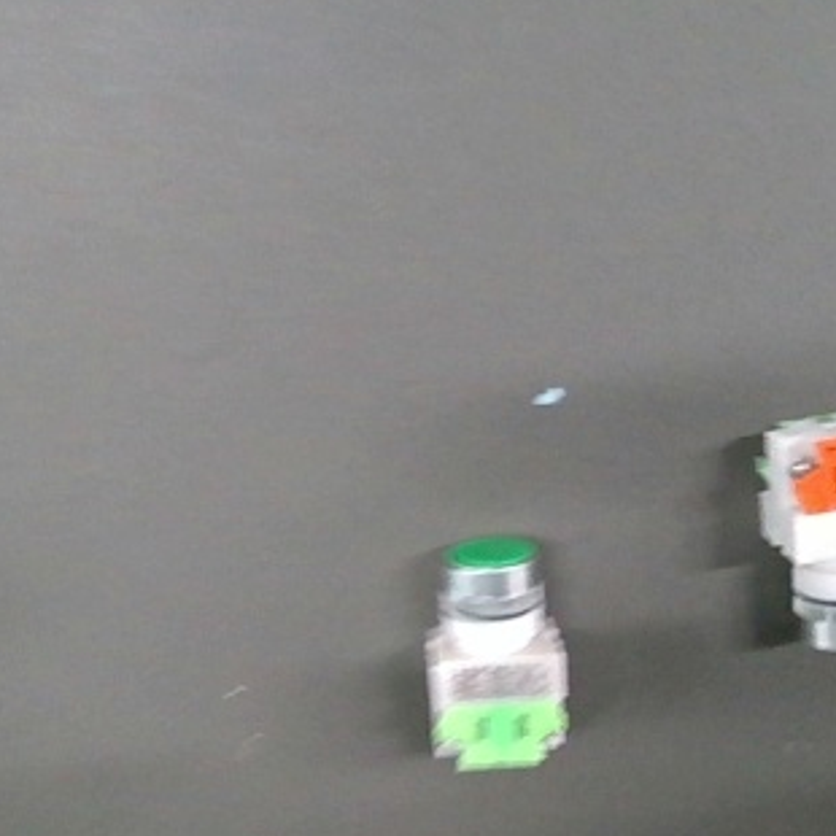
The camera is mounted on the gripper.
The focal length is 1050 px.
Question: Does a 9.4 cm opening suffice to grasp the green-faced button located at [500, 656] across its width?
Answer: Yep.

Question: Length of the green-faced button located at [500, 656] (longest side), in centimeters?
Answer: 6.8

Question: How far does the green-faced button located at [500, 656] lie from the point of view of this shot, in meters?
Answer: 0.297

